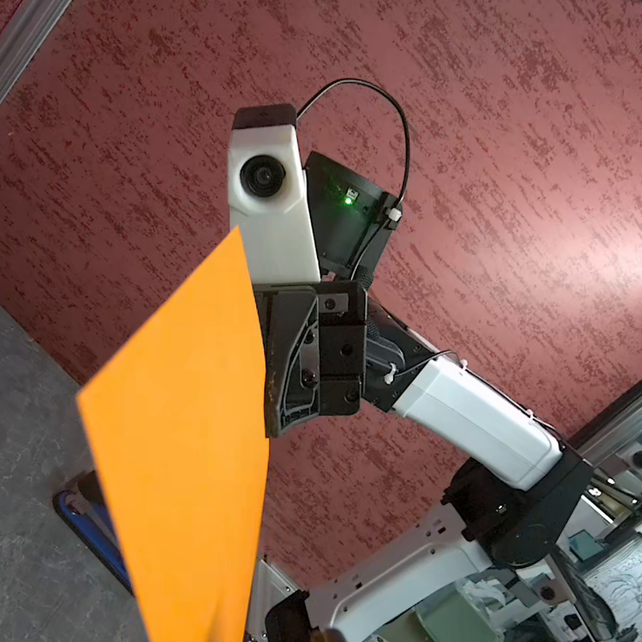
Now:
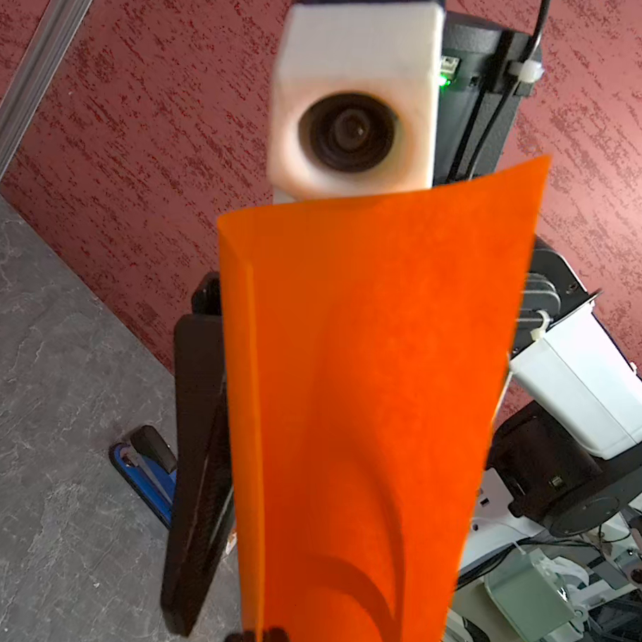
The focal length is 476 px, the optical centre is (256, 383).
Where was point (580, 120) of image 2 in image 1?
[483, 195]
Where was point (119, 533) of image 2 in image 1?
[68, 586]
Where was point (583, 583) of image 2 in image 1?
[500, 604]
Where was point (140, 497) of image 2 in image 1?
[88, 547]
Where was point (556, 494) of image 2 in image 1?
[499, 520]
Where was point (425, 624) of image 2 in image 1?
moved
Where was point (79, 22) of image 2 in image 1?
[24, 67]
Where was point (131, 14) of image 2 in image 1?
[78, 65]
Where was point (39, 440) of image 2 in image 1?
out of view
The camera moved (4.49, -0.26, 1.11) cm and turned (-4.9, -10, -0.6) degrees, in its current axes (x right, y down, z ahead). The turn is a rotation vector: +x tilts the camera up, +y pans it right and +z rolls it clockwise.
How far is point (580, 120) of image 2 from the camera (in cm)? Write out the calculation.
In image 1: (483, 195)
Lens distortion: small, but non-square pixels can throw off triangulation
Estimated depth: about 60.4 cm
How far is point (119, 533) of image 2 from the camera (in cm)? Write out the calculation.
In image 1: (68, 586)
Lens distortion: small, but non-square pixels can throw off triangulation
Estimated depth: about 53.9 cm
